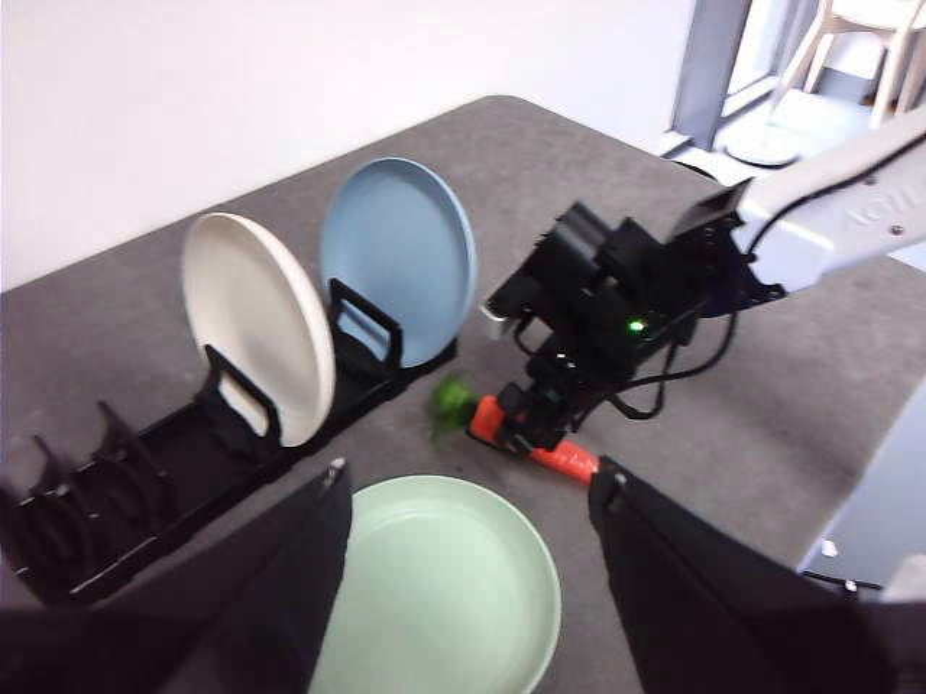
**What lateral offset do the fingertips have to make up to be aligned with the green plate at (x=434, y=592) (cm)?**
Left by 3.0 cm.

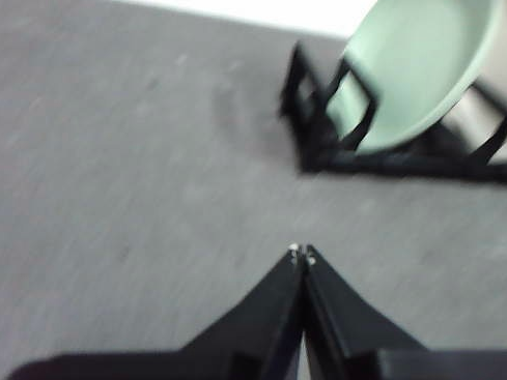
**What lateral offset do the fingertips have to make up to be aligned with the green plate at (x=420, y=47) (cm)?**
Right by 11.5 cm.

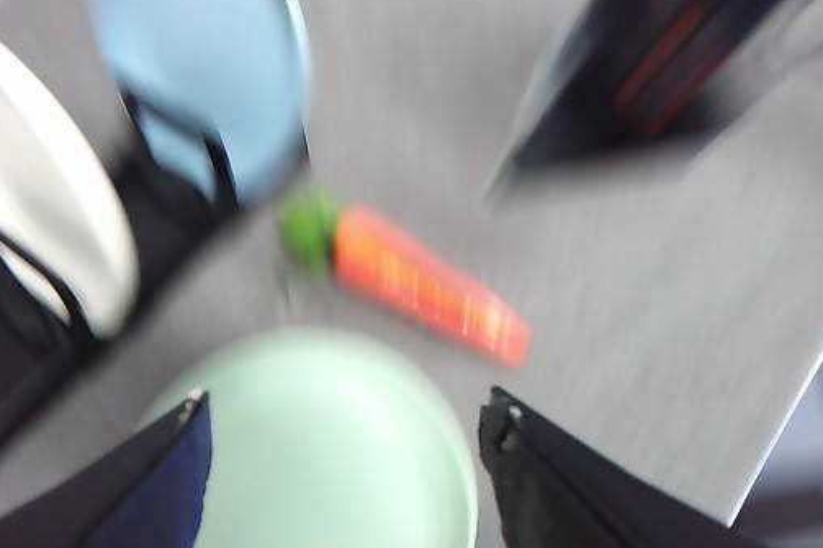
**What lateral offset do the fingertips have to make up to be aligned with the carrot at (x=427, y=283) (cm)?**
Right by 5.2 cm.

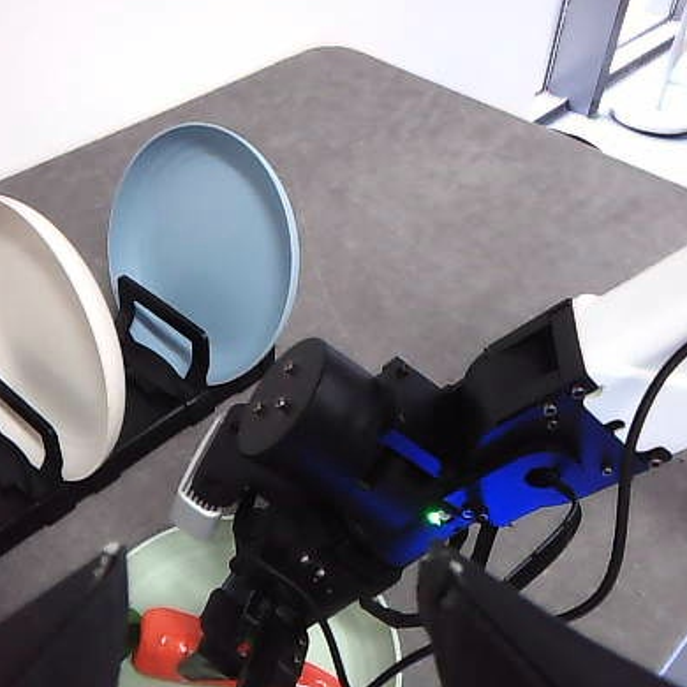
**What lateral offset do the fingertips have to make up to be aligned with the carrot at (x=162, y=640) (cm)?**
Left by 6.9 cm.

